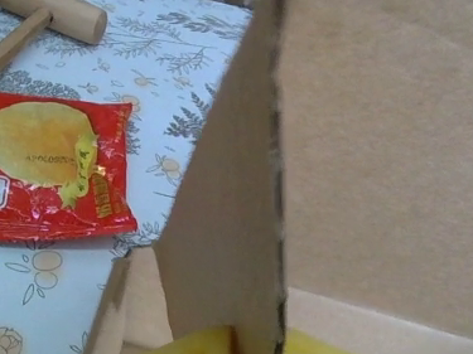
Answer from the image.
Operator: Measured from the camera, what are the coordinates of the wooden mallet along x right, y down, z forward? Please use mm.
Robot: -127, -110, 331
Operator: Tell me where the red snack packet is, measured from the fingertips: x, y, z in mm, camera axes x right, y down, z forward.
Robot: -95, -35, 147
